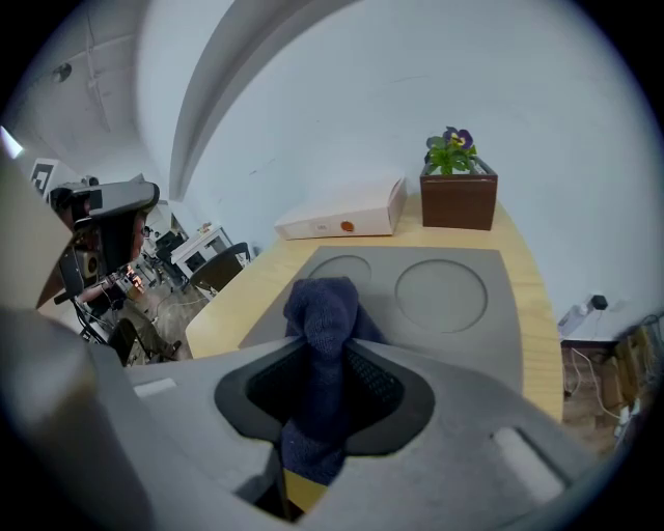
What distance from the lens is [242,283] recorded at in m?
0.359

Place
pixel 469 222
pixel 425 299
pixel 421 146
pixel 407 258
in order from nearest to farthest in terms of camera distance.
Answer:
pixel 425 299
pixel 407 258
pixel 469 222
pixel 421 146

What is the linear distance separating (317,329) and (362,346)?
30mm

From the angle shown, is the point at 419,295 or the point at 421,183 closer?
the point at 419,295

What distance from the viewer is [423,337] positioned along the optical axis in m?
0.096

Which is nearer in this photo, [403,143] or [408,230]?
[408,230]

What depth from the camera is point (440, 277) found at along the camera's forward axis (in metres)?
0.128

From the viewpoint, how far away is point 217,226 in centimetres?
143.2

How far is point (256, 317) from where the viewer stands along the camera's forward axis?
24.7 cm

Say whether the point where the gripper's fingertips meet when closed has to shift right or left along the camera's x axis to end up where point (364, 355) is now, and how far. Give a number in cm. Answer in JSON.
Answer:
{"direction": "right", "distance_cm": 2.7}

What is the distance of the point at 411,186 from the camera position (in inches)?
15.76

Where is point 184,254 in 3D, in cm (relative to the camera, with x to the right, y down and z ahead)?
(-138.8, -7.7, 119.1)

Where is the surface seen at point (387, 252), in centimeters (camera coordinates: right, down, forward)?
(7.0, -1.2, 18.0)

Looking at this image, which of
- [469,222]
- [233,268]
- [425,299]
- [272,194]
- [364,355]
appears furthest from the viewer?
[233,268]

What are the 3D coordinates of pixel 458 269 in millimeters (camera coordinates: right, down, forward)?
(124, 6, 126)

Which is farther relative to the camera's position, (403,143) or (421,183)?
(403,143)

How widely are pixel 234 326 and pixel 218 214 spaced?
147.5 cm

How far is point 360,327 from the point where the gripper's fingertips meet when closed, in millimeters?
31

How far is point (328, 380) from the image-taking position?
0.090 metres

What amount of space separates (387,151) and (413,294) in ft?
1.401

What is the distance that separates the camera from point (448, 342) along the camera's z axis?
8.5 cm

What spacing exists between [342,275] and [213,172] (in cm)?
129.6

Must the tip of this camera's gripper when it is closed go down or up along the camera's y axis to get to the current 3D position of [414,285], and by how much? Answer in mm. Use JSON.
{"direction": "up", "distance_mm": 32}

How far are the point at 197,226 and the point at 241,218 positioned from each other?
5.444ft

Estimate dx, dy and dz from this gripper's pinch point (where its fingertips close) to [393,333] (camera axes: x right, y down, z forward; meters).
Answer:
(0.056, 0.001, 0.002)

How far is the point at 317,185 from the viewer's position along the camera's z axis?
0.567 meters

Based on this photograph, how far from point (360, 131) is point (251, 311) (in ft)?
1.743
